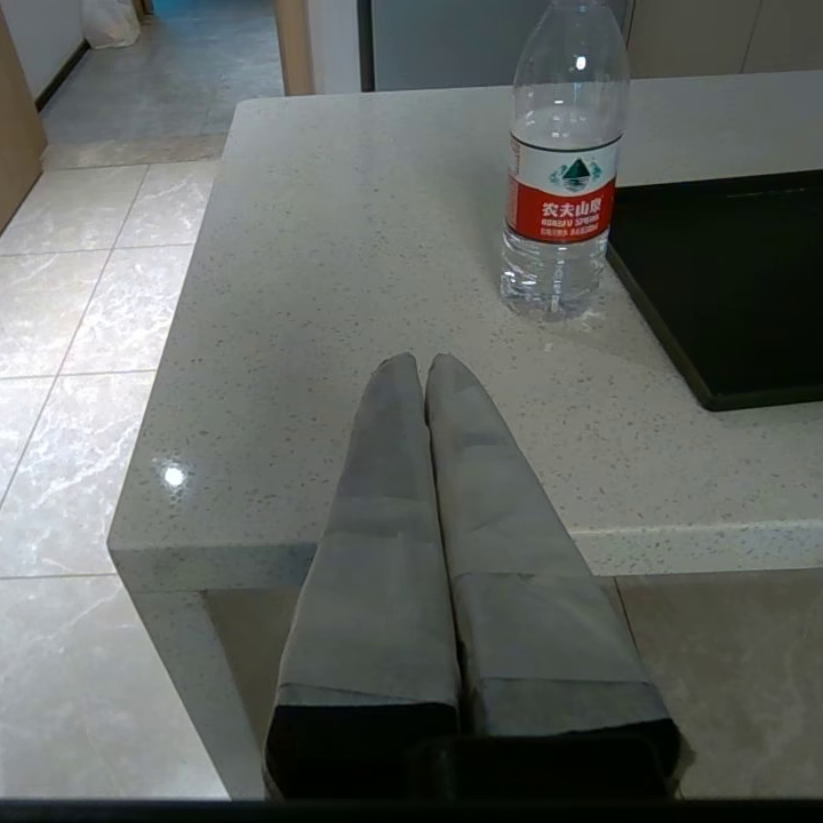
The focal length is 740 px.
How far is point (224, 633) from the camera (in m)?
0.436
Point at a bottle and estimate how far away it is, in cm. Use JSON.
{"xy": [573, 72], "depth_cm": 40.0}
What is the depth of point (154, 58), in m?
4.257
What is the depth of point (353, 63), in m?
2.082
